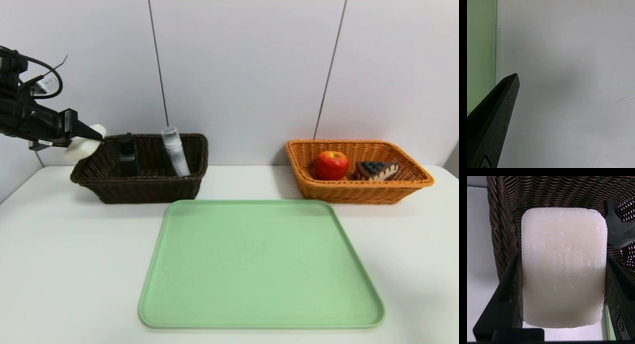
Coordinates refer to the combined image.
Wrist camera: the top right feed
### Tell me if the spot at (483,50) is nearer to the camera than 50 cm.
yes

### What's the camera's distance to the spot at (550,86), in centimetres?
31.0 cm

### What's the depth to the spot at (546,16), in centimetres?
32.8 cm

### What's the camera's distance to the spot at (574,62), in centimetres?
31.2 cm

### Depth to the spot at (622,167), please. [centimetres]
28.1 cm

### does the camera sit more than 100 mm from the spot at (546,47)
yes

